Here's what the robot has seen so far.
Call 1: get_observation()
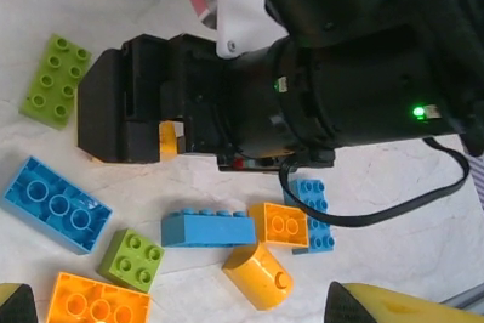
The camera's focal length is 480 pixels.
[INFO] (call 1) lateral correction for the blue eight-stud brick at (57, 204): left
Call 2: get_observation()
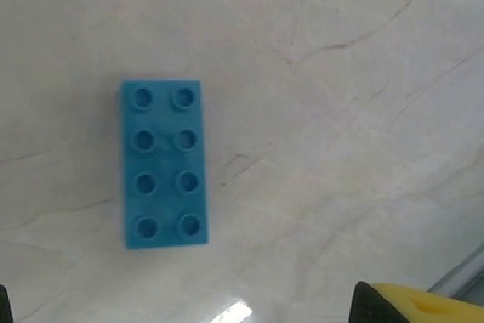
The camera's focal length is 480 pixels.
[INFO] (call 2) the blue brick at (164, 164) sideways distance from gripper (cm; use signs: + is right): -0.5
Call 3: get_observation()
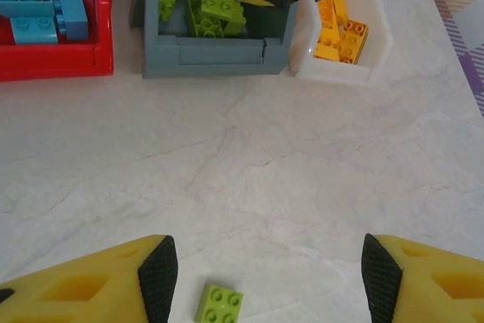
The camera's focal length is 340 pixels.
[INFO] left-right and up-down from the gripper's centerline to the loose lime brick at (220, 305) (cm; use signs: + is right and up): (-4.0, -19.1)
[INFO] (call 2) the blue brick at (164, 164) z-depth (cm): 17.9
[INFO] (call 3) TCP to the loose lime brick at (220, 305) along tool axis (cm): 12.2
